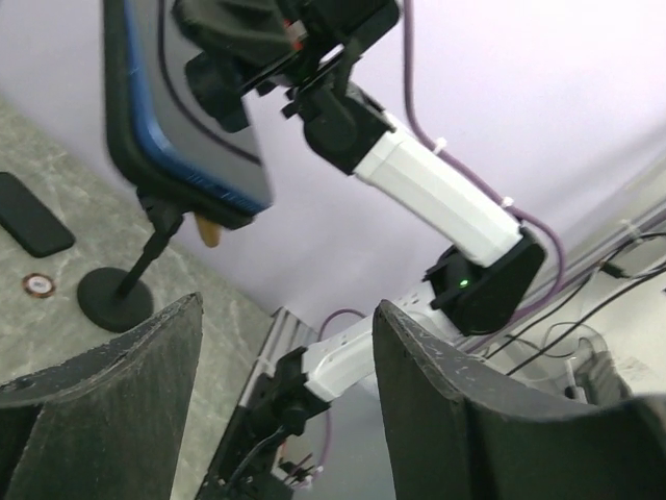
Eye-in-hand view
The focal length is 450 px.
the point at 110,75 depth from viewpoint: 14.6 cm
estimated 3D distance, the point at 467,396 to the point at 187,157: 11.7 cm
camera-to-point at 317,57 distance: 35.5 cm
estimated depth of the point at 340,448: 75.0 cm
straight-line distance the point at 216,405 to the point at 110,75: 57.3 cm
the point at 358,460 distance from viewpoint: 76.2 cm
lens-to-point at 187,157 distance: 14.8 cm
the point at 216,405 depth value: 63.5 cm
